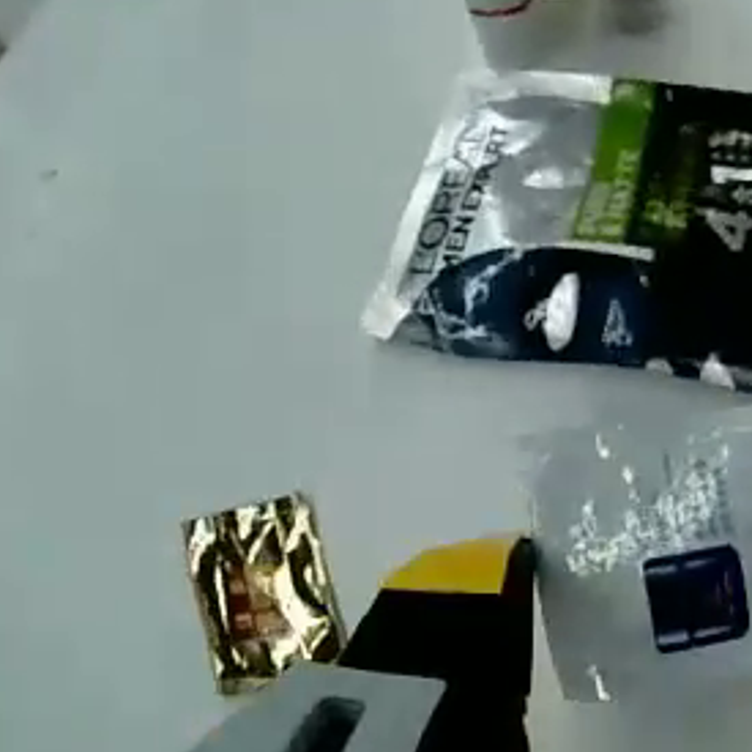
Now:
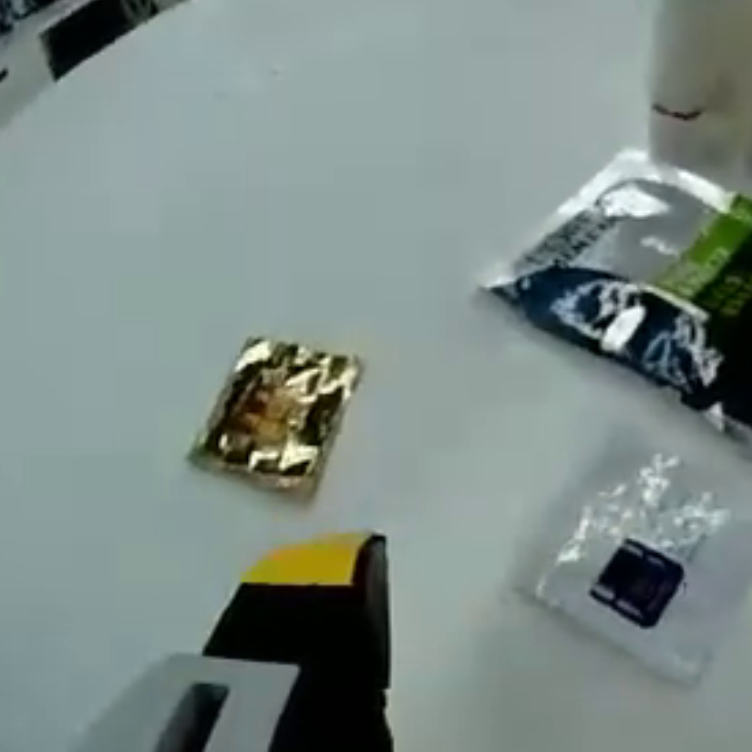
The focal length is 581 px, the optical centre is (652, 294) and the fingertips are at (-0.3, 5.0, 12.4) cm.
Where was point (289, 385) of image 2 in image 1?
[253, 561]
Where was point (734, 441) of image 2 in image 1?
[745, 392]
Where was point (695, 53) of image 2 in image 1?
out of view
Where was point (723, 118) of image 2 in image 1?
out of view
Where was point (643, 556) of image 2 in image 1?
[679, 567]
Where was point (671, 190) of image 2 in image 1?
[534, 100]
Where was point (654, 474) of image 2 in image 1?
[662, 471]
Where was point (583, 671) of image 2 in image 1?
[683, 720]
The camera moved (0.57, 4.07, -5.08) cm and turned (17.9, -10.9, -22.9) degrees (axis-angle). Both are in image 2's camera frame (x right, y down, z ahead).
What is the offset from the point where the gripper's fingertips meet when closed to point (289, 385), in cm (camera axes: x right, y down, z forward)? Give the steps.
In image 1: (253, 561)
Lens distortion: large, but it has little effect on this depth
Corrected for the turn = (253, 561) rotated by (-17.9, 10.9, 22.9) degrees = (244, 587)
Parallax in y = 587 - 385 = 202 px
Pixels from centre = 587 - 294 = 293 px
Depth = (focal length × move down - pixels from centre × move ahead) / parallax = (581 × 4.07 - 293 × (-5.08)) / 202 = (2364.67 - (-1488.44)) / 202 = 3853.11 / 202 = 19.1 cm
Right of the camera ≈ -14.1 cm
Down from the camera ≈ 3.5 cm
From the fingertips = (right, down, depth) - fingertips = (-14.1, 3.5, 19.1) - (-0.3, 5.0, 12.4) = (-13.8, -1.5, 6.7) cm
Between the fingers? no
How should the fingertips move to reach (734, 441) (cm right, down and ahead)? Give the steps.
In image 1: (745, 392)
Lens distortion: small
Corrected for the turn = (745, 392) rotated by (-17.9, 10.9, 22.9) degrees = (786, 661)
Parallax in y = 661 - 441 = 220 px
Pixels from centre = 661 - 294 = 367 px
Depth = (focal length × move down - pixels from centre × move ahead) / parallax = (581 × 4.07 - 367 × (-5.08)) / 220 = (2364.67 - (-1864.36)) / 220 = 4229.03 / 220 = 19.2 cm
Right of the camera ≈ 2.8 cm
Down from the camera ≈ 5.0 cm
From the fingertips = (right, down, depth) - fingertips = (2.8, 5.0, 19.2) - (-0.3, 5.0, 12.4) = (3.1, 0.0, 6.8) cm
Between the fingers? no
